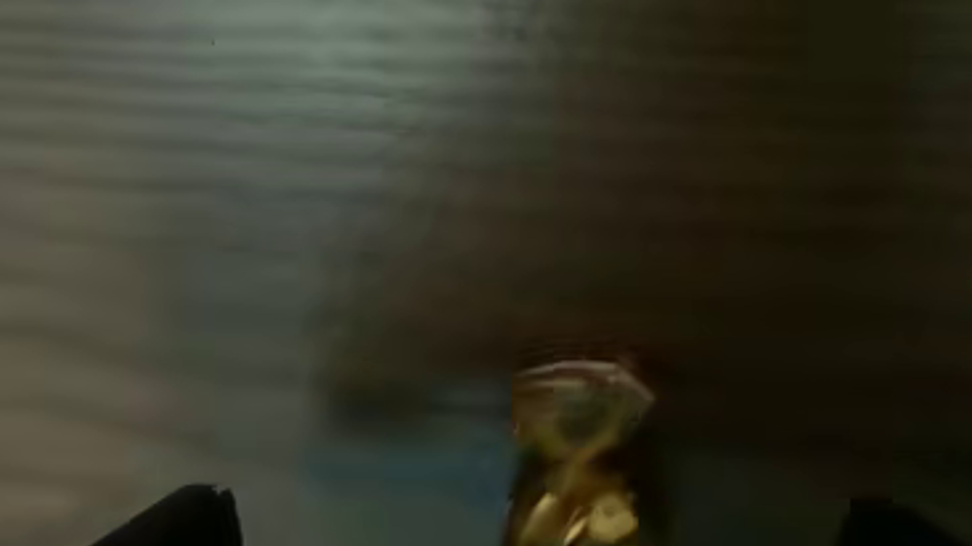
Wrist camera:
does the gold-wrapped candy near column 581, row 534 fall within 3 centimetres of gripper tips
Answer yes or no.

Yes

